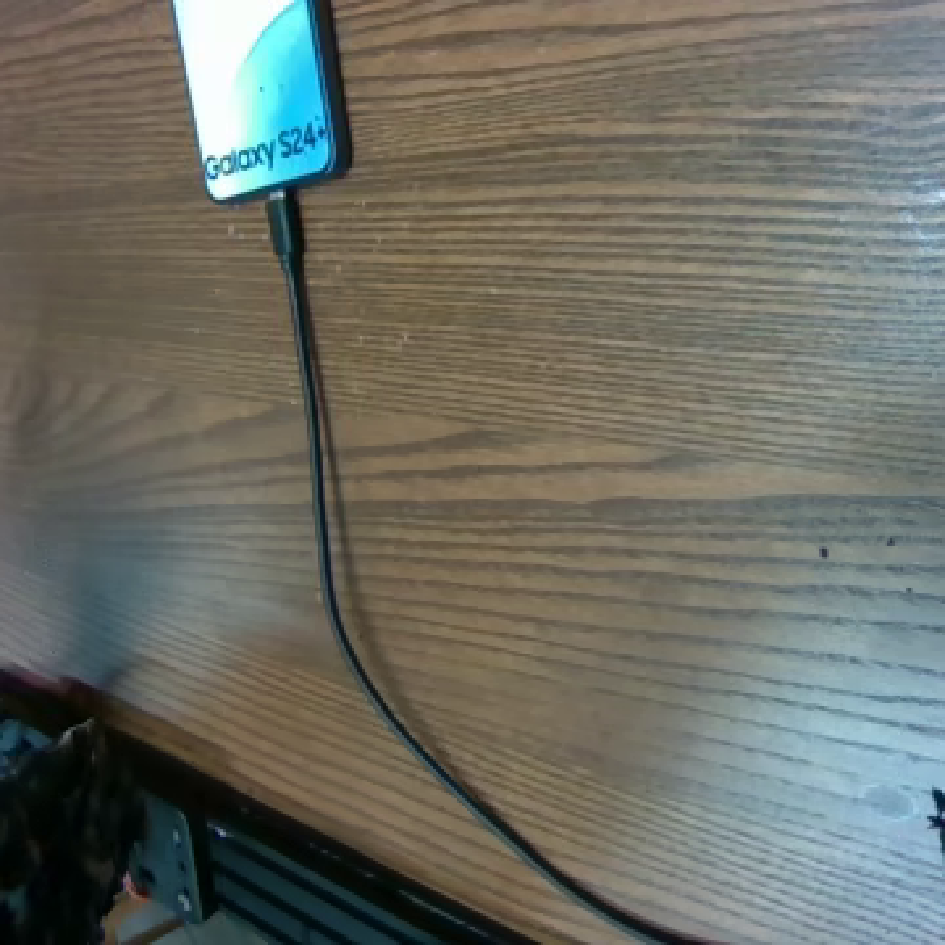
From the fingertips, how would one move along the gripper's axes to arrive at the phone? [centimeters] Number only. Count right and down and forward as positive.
(-10.5, -7.7, 25.7)
